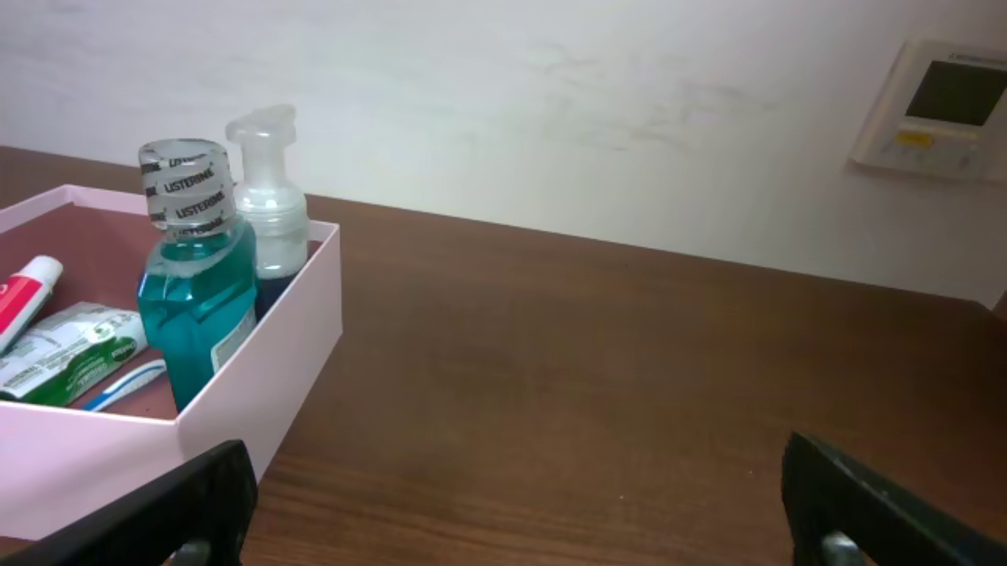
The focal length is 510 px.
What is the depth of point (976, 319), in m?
0.58
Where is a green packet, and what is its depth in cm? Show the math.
Pixel: (85, 340)
Edges: (42, 319), (90, 385)
Size in pixels = √((90 − 42)² + (385 − 319)²) = 82 px
True size ≈ 5.2 cm
Depth = focal length × true size ÷ size in pixels = 510 × 5.2 ÷ 82 = 32.3 cm
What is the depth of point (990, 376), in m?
0.47
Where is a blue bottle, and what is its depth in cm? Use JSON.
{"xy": [197, 282], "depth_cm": 20.8}
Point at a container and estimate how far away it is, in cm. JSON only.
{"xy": [79, 456], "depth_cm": 20.8}
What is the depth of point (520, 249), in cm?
57.7
